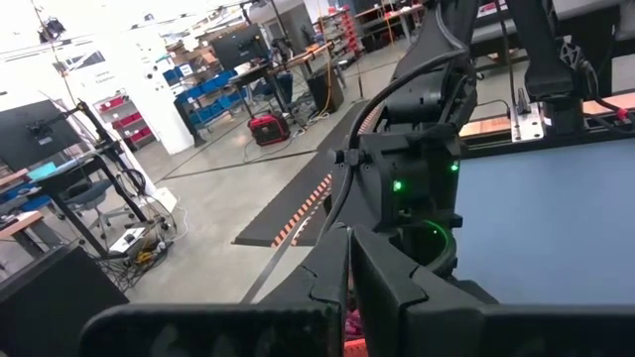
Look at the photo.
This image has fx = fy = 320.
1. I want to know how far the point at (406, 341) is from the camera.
About 0.06 m
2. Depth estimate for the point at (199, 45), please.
About 5.27 m
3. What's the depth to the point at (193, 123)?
About 5.52 m
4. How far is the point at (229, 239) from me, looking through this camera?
About 2.65 m
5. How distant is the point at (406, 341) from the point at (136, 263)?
About 3.35 m
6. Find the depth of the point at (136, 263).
About 2.87 m
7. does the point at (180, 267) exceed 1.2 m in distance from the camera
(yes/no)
Yes
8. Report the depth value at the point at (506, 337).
About 0.04 m
